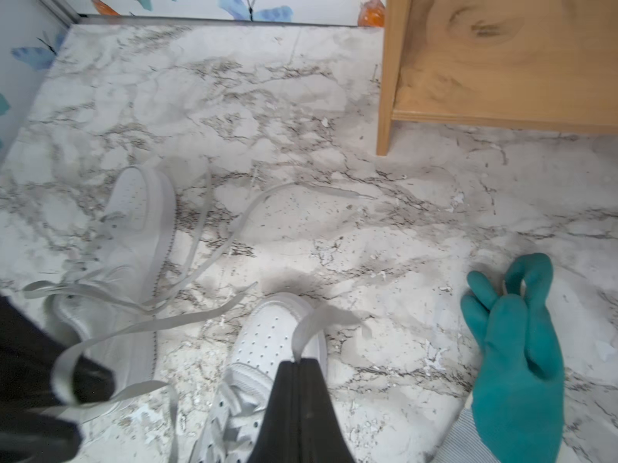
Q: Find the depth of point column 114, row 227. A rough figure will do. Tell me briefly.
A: Somewhere near 0.28m.
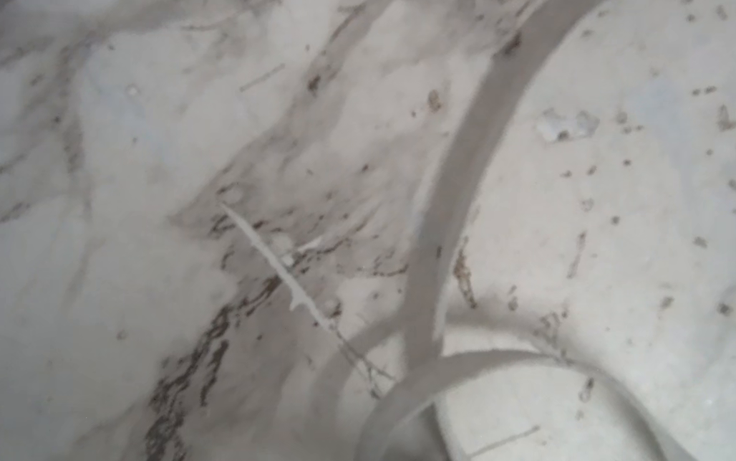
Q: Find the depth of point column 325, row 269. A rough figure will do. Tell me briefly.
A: Somewhere near 0.10m.
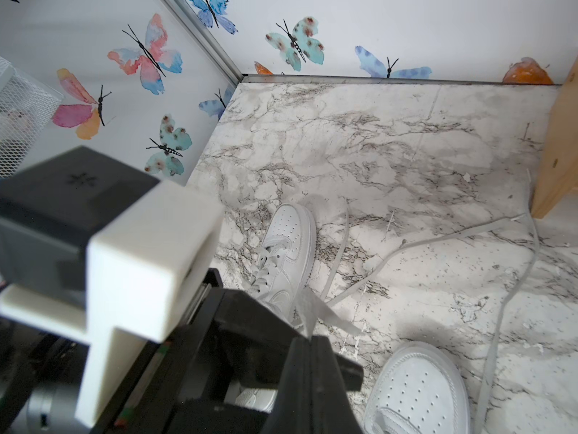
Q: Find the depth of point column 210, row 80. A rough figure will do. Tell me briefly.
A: Somewhere near 0.68m.
